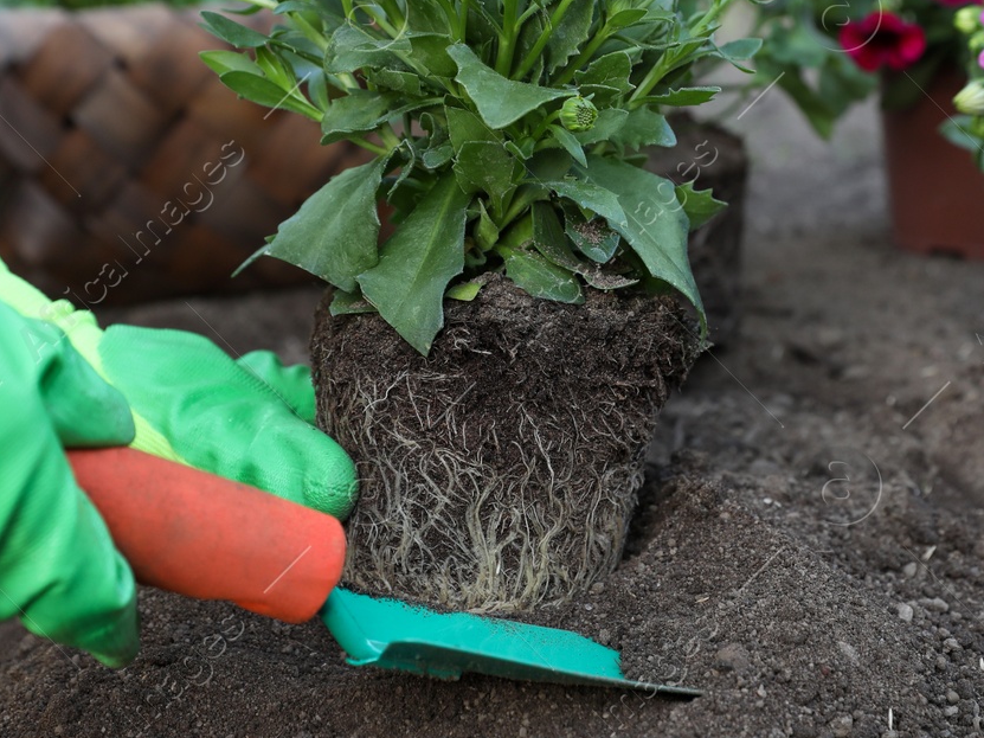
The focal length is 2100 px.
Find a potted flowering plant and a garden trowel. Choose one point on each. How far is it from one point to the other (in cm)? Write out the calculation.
Potted flowering plant: at (487, 145), depth: about 68.2 cm
Garden trowel: at (307, 573), depth: about 67.9 cm
Gap in the image plane: about 15.0 cm
Depth gap = 68.2 - 67.9 = 0.3 cm
Straight-line distance = sqrt(gap in the image plane^2 + depth gap^2) = sqrt(15.0^2 + 0.3^2) = 15.0 cm
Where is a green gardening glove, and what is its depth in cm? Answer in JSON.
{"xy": [200, 398], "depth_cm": 72.6}
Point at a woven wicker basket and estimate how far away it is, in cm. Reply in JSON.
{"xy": [130, 156], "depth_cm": 100.9}
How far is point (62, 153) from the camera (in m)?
1.011
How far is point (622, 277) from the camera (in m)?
0.702
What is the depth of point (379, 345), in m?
0.701
